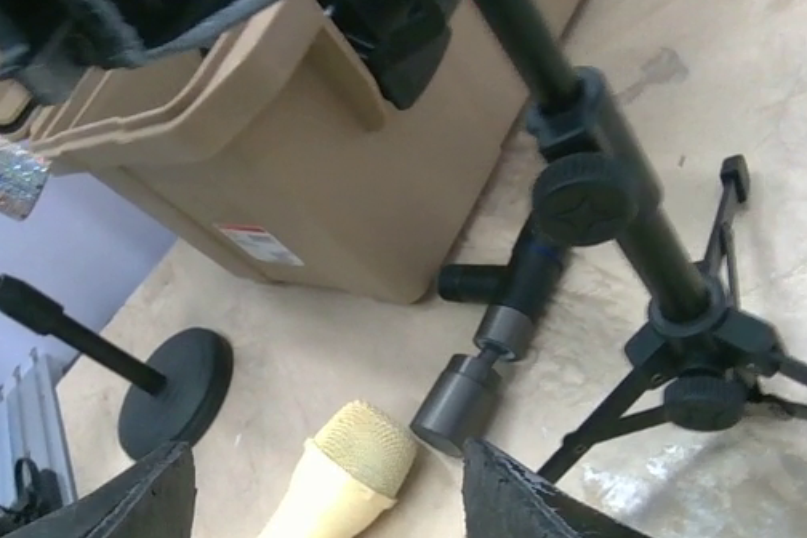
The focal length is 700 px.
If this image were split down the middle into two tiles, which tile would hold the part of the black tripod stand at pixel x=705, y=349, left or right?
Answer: right
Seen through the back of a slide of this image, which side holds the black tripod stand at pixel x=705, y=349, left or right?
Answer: left
